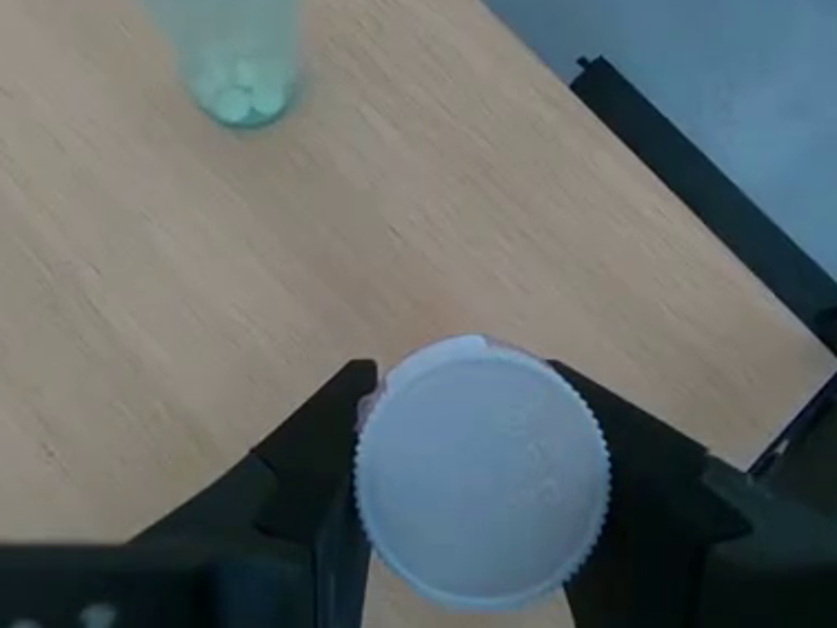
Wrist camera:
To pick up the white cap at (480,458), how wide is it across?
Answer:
Around 2.7 cm
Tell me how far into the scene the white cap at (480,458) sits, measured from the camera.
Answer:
Around 7.5 cm
